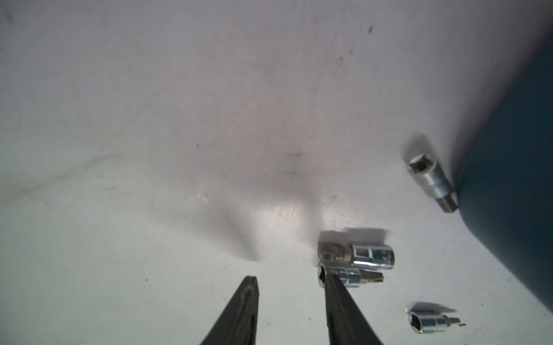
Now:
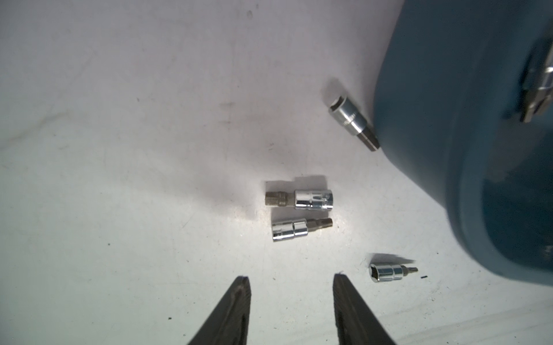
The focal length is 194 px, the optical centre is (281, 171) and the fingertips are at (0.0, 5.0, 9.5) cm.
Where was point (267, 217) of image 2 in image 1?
[314, 264]
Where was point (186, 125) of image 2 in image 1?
[245, 173]
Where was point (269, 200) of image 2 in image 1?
[325, 254]
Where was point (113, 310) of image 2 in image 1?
[144, 336]
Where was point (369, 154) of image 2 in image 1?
[440, 213]
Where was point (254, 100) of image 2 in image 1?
[325, 152]
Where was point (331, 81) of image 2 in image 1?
[416, 137]
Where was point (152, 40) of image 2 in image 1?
[223, 85]
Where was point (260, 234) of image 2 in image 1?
[304, 279]
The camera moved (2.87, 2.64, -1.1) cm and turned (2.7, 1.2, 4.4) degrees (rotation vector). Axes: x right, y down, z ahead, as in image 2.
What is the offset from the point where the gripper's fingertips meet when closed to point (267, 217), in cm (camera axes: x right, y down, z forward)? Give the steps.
Match in image 1: (314, 264)
Lens distortion: small
With the camera's turn undone = (314, 264) rotated by (-2.7, -1.2, -4.4) degrees = (318, 272)
Shift in y = 272 − 217 = 55 px
Pixels from centre = 272 − 171 = 101 px
Depth = (focal length × move down − pixels from centre × move ahead) ÷ shift = (194 × 2.64 − 101 × (-1.1)) ÷ 55 = (512.16 − (-111.1)) ÷ 55 = 623.26 ÷ 55 = 11.3 cm
Right of the camera ≈ -0.8 cm
Down from the camera ≈ 2.5 cm
Offset = (right, down, depth) − fingertips = (-0.8, 2.5, 11.3) − (0.0, 5.0, 9.5) = (-0.8, -2.5, 1.8) cm
Between the fingers? no
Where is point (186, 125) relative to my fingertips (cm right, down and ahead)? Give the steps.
Match in image 1: (245, 173)
Lens distortion: small
With the camera's turn undone = (245, 173) rotated by (-2.7, -1.2, -4.4) degrees = (241, 185)
Shift in y = 185 − 125 = 60 px
Pixels from centre = 185 − 171 = 14 px
Depth = (focal length × move down − pixels from centre × move ahead) ÷ shift = (194 × 2.64 − 14 × (-1.1)) ÷ 60 = (512.16 − (-15.4)) ÷ 60 = 527.56 ÷ 60 = 8.8 cm
Right of the camera = (x − centre x) × depth ÷ focal length = (186 − 281) × 8.8 ÷ 194 = -4.3 cm
Down from the camera = (y − centre y) × depth ÷ focal length = (125 − 171) × 8.8 ÷ 194 = -2.1 cm
Offset = (right, down, depth) − fingertips = (-4.3, -2.1, 8.8) − (0.0, 5.0, 9.5) = (-4.3, -7.1, -0.7) cm
Between the fingers? no
